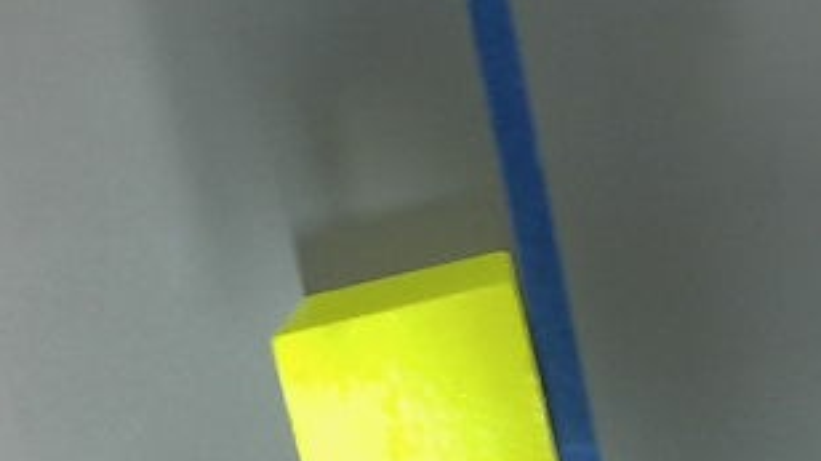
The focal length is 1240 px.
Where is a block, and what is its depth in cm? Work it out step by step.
Pixel: (417, 417)
Endpoints: (296, 446), (543, 387)
Size in the image = √((543 - 296)² + (446 - 387)²) = 254 px
Real size ≈ 5.0 cm
Depth = focal length · real size / size in the image = 1240 · 5.0 / 254 = 24.4 cm
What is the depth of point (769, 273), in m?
0.30
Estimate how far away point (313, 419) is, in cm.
24.4
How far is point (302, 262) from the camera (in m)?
0.29
